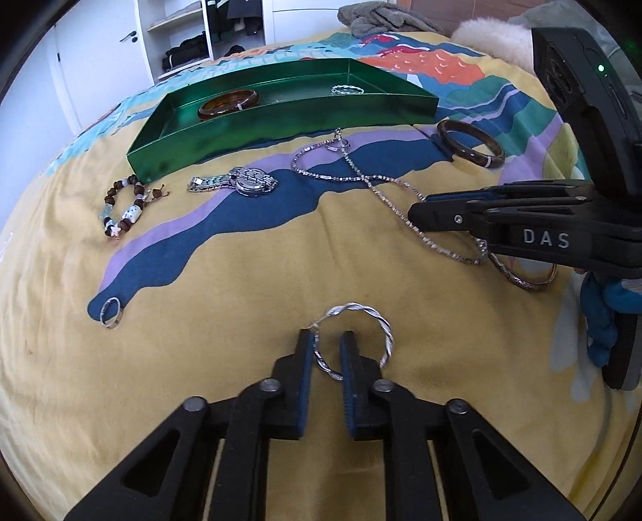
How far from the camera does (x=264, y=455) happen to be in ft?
0.166

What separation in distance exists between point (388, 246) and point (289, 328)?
0.065 meters

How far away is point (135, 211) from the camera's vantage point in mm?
146

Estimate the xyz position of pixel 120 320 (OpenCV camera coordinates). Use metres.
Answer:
(-0.121, 0.027, 0.106)

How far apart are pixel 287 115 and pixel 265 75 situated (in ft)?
0.704

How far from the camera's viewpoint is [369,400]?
7.1 cm

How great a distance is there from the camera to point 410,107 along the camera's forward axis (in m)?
0.194

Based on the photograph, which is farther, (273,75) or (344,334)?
(273,75)

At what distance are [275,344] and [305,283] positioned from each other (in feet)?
0.105

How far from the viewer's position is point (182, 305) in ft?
0.363

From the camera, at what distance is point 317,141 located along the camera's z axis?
184mm

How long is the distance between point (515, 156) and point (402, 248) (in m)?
0.202

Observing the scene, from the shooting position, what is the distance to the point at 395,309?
0.357 feet

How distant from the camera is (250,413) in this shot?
61 millimetres

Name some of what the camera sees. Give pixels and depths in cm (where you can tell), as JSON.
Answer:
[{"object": "bedspread", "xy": [241, 360], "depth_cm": 9.7}, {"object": "twisted silver hoop", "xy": [389, 336]}, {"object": "small ring", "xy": [110, 312]}, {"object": "watch", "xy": [249, 181], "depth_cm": 14.9}, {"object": "bead bracelet", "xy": [125, 204]}]

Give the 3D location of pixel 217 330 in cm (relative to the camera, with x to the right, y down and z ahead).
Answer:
(-5.0, 2.6, 10.4)

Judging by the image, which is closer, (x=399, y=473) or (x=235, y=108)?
(x=399, y=473)
